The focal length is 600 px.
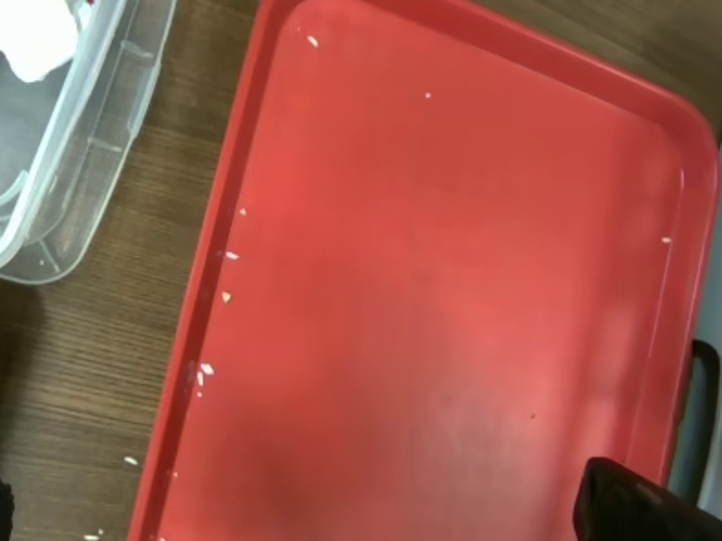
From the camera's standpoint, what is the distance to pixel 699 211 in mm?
387

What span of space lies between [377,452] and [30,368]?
17.4cm

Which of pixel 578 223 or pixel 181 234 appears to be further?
pixel 578 223

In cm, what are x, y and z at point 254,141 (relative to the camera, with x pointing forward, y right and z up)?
(28.5, -5.2, 6.3)

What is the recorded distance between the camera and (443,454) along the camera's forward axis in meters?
0.325

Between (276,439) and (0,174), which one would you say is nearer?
(0,174)

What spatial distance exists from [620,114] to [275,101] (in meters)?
0.215

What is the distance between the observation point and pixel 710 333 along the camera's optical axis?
1.246ft

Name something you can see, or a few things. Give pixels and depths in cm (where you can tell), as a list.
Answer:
- clear tub [103, 132]
- red tray [441, 297]: 32.6 cm

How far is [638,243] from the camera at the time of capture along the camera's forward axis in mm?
380

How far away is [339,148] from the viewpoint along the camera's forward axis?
0.303 m

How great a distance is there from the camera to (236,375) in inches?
11.06

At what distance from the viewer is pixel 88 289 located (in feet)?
0.844

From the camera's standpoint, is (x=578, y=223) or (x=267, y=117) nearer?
(x=267, y=117)

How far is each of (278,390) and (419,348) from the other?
0.261 feet

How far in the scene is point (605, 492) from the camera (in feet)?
0.298

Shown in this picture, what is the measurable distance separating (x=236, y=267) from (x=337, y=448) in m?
0.105

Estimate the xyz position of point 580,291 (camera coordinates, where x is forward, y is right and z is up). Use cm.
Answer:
(36.2, 12.6, -1.2)
